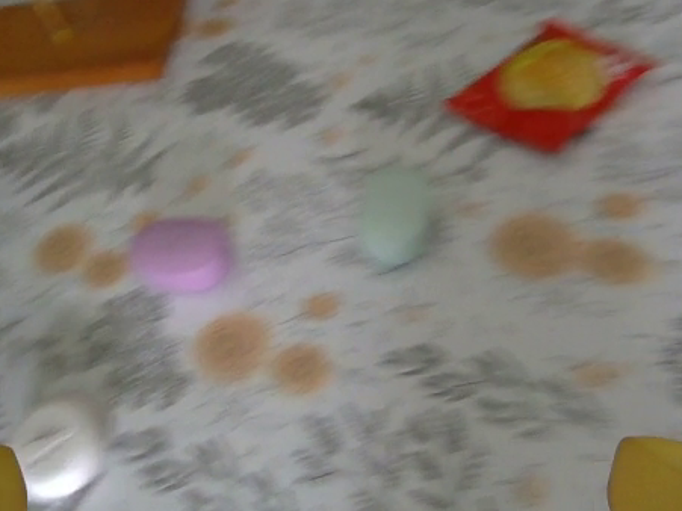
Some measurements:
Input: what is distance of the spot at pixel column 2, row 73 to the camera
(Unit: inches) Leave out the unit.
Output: 19.0
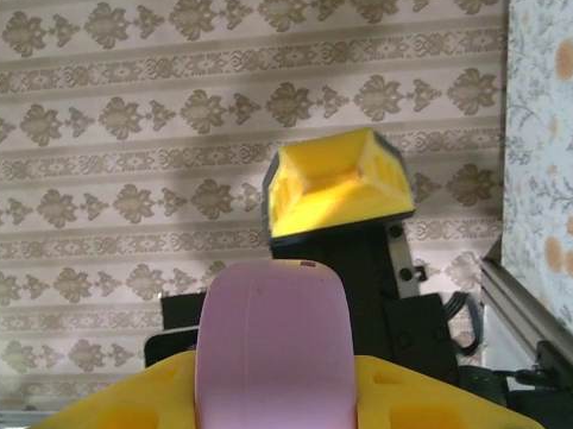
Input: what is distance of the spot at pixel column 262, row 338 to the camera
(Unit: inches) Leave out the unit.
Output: 3.2
